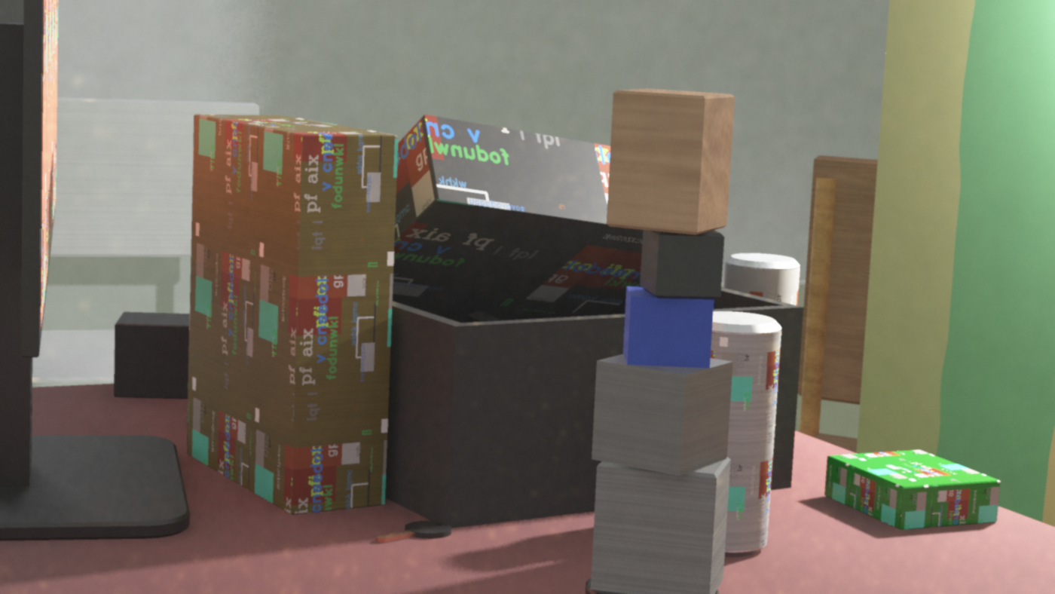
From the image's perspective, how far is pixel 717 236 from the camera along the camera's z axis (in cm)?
77.9

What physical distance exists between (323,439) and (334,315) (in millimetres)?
75

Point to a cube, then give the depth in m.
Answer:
(682,264), 0.778 m

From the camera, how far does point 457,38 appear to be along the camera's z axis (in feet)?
12.674

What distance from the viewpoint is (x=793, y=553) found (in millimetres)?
1120

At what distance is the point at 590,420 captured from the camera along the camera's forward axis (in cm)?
118.1

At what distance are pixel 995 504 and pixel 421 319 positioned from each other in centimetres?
37.6

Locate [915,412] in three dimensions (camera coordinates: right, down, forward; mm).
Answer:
(355, 106, 1783)

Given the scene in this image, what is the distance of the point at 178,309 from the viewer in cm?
376.9

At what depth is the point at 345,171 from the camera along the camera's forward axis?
44.73 inches

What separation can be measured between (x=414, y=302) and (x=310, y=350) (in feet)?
0.643

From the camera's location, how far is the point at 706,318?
0.785m

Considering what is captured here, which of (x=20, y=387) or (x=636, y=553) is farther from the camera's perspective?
(x=20, y=387)

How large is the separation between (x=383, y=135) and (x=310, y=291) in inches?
4.00

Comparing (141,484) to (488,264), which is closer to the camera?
(141,484)

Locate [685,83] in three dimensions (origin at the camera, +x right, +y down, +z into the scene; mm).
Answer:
(327, -442, 4034)

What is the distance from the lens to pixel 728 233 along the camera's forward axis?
4.118 meters

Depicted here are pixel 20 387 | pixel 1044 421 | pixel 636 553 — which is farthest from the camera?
pixel 1044 421
